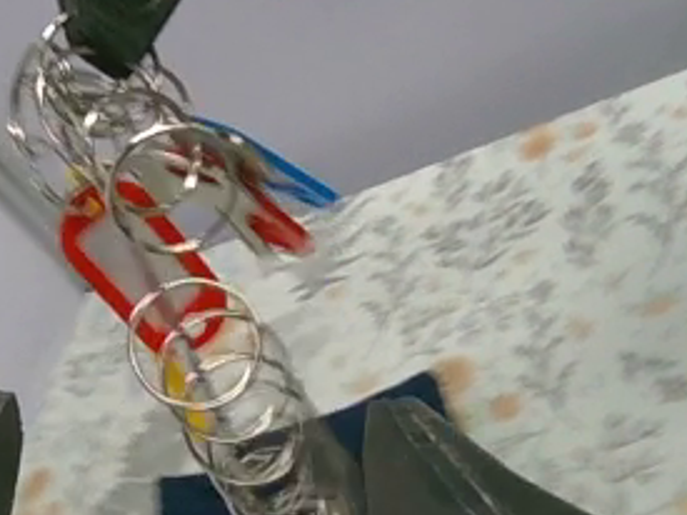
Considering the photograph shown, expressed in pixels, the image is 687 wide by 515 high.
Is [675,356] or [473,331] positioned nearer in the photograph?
[675,356]

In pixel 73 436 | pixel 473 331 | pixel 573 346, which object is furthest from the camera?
pixel 73 436

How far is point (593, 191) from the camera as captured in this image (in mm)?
702

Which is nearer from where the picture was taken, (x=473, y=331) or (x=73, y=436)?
(x=473, y=331)

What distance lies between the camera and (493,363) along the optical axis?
637 millimetres

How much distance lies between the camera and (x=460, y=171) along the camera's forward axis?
810 millimetres

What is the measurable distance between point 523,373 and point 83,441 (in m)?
0.417

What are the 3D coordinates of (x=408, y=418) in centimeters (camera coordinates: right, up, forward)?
(0.9, -2.3, 14.3)

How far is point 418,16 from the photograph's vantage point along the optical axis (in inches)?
31.86

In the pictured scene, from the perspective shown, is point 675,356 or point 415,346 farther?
point 415,346

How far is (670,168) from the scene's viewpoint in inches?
26.60

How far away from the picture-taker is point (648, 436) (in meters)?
0.537

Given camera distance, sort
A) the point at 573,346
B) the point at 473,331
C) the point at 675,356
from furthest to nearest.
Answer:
the point at 473,331 > the point at 573,346 > the point at 675,356

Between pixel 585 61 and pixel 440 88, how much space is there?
118mm

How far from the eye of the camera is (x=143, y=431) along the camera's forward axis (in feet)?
2.622

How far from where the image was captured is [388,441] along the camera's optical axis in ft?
0.494

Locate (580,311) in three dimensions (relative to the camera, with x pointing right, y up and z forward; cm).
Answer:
(14.5, -3.4, 62.9)

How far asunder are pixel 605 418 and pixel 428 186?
1.017 feet

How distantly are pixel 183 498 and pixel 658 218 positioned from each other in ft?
1.163

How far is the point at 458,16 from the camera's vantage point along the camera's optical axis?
80.5cm

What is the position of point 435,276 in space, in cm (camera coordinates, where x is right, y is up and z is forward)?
(6.6, -1.4, 73.3)

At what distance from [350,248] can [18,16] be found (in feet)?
1.219

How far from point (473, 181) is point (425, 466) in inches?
26.69
